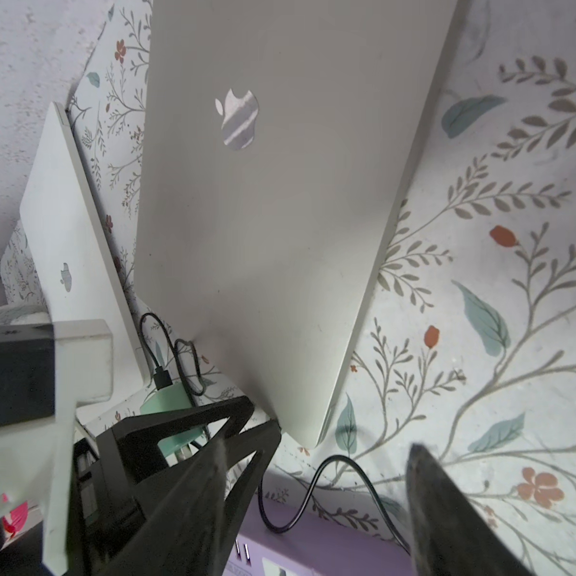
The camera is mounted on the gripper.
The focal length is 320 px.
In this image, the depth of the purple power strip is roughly 19 centimeters.
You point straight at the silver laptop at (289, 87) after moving 2 centimeters left and 10 centimeters up.
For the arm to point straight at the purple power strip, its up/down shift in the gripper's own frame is 12 centimeters down.
